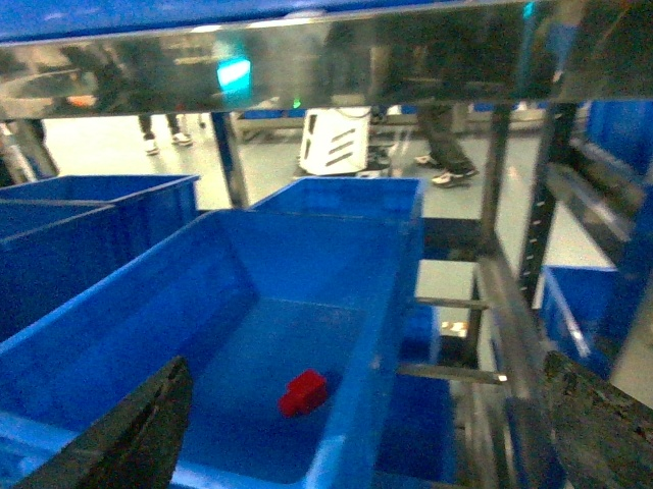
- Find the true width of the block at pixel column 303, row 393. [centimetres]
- Approximately 4.3 centimetres.
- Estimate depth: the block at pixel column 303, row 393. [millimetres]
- The block at pixel column 303, row 393 sits about 469 millimetres away.
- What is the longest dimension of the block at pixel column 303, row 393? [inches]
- Roughly 2.5 inches at its longest.
